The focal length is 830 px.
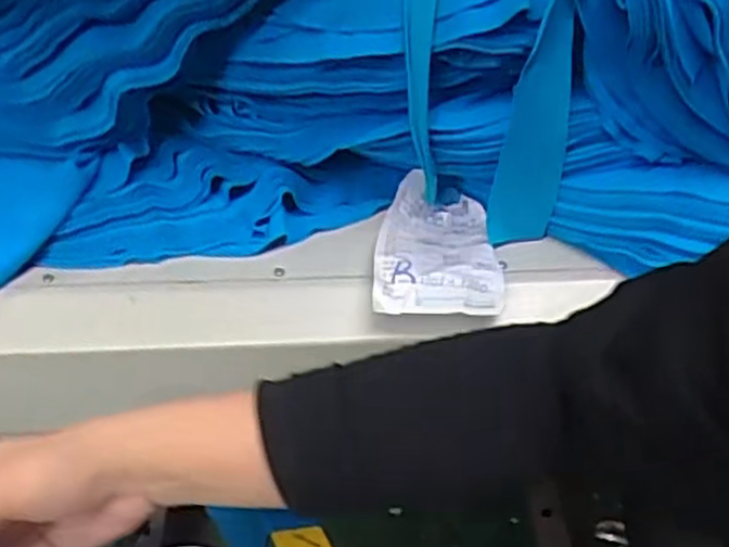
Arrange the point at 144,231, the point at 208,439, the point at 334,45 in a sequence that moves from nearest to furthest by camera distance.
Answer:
1. the point at 208,439
2. the point at 334,45
3. the point at 144,231

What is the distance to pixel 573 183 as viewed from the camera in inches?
19.98

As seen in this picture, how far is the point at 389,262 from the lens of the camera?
49.8 centimetres

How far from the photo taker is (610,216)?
499mm

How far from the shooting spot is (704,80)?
43.6 centimetres

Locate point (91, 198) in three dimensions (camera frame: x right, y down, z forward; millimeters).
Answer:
(-167, -45, 539)

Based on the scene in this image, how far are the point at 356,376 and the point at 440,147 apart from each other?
156 millimetres

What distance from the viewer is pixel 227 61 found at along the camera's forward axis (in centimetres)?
51.0

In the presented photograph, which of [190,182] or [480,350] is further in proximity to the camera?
[190,182]

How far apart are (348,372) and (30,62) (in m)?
0.263

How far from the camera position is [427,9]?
46.4 cm

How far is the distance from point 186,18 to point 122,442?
229mm

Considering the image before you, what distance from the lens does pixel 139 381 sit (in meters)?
0.529

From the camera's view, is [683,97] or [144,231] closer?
[683,97]

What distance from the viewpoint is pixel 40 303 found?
0.515 metres

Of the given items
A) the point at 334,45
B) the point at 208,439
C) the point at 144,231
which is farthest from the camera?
the point at 144,231

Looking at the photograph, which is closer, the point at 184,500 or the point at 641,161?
the point at 184,500

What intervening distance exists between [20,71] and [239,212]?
5.78 inches

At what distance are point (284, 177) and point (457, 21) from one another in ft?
0.523

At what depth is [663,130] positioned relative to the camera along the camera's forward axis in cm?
47.9

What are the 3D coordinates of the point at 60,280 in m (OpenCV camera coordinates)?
(-0.184, 0.006, 0.527)

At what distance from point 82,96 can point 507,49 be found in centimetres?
24.7

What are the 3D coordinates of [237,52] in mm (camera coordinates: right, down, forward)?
(-72, -125, 502)
